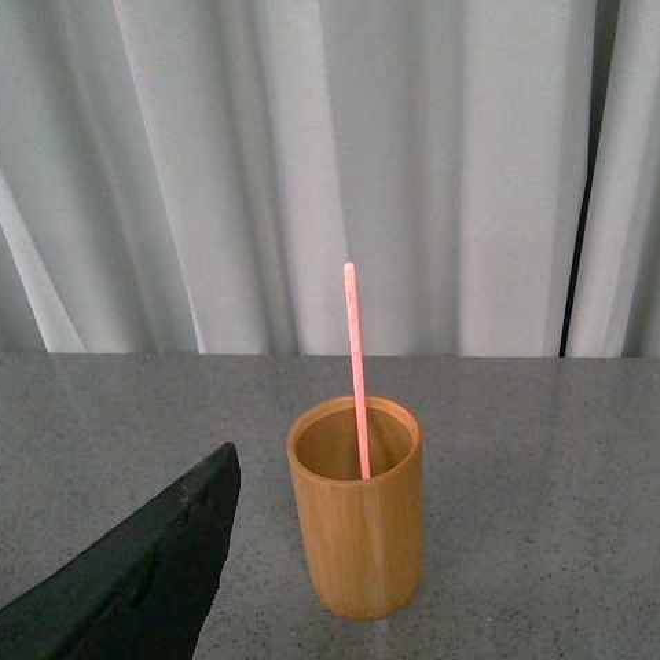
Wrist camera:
The distance separating the chopstick at column 356, row 363 and the holder at column 356, row 516 is roughly 9.3 cm.
For the holder, the width is 7.5 cm.
The distance from the camera to the holder is 30.8 cm.
